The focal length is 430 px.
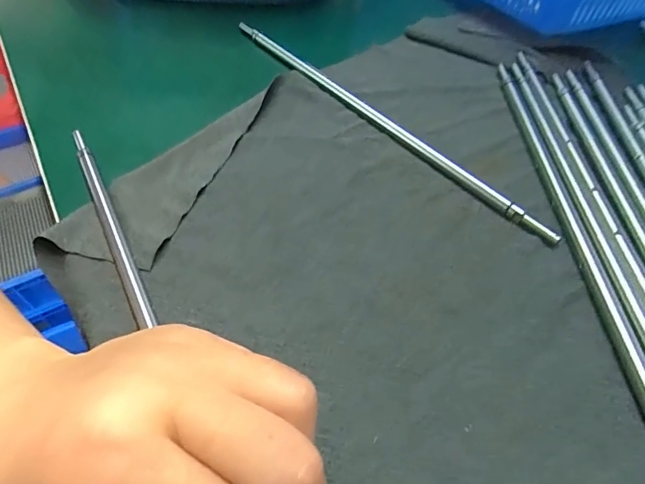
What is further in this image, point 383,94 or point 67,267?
point 383,94

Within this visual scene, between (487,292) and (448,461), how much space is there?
0.071 meters

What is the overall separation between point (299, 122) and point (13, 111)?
4.208ft

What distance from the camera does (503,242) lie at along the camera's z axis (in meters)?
0.207

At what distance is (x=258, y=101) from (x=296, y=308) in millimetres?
148

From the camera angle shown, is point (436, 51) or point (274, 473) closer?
point (274, 473)

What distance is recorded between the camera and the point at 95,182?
0.222m

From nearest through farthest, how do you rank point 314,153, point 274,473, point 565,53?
point 274,473, point 314,153, point 565,53

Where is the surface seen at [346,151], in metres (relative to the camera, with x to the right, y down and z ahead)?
(0.014, -0.053, 0.256)

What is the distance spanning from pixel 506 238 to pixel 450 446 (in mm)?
103

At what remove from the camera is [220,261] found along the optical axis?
0.664 feet

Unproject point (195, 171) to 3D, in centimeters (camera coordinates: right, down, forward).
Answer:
(-7.0, -3.9, 23.9)

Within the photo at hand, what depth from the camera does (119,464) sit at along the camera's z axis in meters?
0.093

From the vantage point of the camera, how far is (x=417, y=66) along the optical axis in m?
0.320

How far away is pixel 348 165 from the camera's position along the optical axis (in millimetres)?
247

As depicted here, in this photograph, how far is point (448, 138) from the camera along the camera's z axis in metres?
0.265

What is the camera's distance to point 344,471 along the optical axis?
5.65 inches

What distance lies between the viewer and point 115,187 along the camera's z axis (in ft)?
0.734

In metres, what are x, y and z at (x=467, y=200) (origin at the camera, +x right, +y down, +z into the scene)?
(0.076, -0.022, 0.226)

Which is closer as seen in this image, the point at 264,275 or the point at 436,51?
the point at 264,275

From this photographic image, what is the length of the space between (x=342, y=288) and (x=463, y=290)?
0.053 m

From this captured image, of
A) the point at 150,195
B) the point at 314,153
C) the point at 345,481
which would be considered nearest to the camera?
the point at 345,481

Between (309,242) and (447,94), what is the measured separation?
0.158 meters
